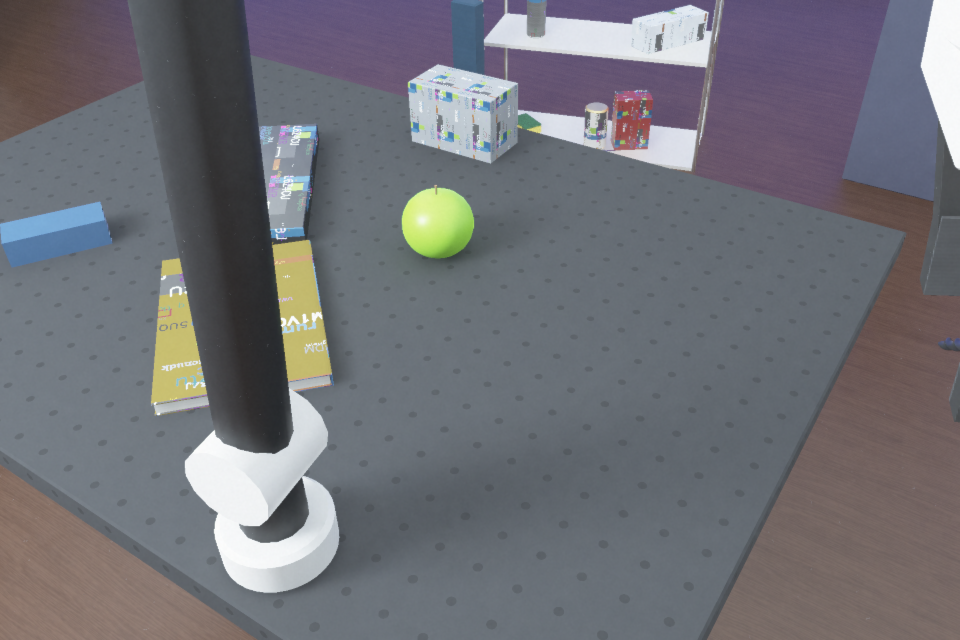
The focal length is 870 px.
Of the two, the box seen at x=464, y=112 and the block seen at x=55, y=234, the farther is the box.
The real-world distance between the box seen at x=464, y=112 and the surface at x=271, y=383 is approximately 63 centimeters.
The distance from the surface at x=347, y=485 to the block seen at x=55, y=234 is 47 centimeters.
